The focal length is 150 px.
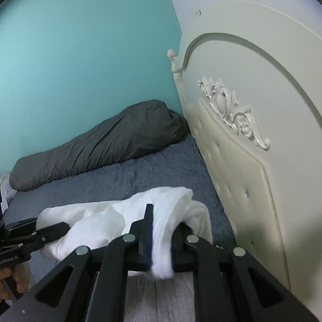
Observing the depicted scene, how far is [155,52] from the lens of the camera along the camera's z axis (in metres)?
0.793

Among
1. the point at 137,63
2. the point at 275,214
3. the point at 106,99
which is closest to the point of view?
the point at 275,214

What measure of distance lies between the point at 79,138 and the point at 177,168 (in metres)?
0.786

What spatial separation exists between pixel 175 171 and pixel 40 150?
1.329m

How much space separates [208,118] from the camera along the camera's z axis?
0.462 m

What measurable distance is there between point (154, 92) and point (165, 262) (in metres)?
1.047

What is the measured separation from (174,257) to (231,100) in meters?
0.304

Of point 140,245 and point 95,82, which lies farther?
point 95,82

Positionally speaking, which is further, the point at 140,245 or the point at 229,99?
the point at 229,99

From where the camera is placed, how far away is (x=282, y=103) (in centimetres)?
13.2

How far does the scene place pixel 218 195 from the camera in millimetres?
563

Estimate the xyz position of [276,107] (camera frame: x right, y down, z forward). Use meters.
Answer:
(0.148, -0.072, 0.148)

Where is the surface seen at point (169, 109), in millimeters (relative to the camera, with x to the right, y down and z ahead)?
(57, -371, 1051)

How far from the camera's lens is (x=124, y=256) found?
62 mm

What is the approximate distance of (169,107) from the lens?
1.044 m

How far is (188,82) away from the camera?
24.21 inches

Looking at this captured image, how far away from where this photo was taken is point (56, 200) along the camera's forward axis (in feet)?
2.808

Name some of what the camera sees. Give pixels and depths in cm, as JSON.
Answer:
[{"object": "dark grey rolled quilt", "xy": [101, 149], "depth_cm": 90.7}]
